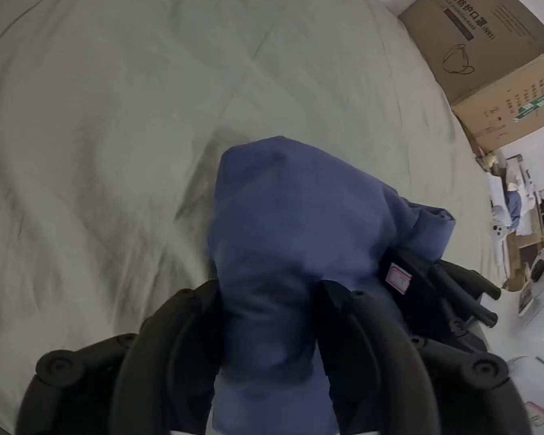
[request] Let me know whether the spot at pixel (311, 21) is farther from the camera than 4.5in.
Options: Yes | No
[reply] Yes
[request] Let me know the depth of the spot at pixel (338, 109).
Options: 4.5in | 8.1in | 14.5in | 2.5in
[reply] 8.1in
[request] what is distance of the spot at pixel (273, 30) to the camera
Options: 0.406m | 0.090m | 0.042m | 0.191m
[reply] 0.191m
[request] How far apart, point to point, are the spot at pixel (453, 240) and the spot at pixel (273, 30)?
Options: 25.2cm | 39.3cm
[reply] 39.3cm
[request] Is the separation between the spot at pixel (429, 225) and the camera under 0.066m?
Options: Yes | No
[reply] No
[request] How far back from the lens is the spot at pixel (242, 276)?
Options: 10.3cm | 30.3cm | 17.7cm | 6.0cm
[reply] 10.3cm
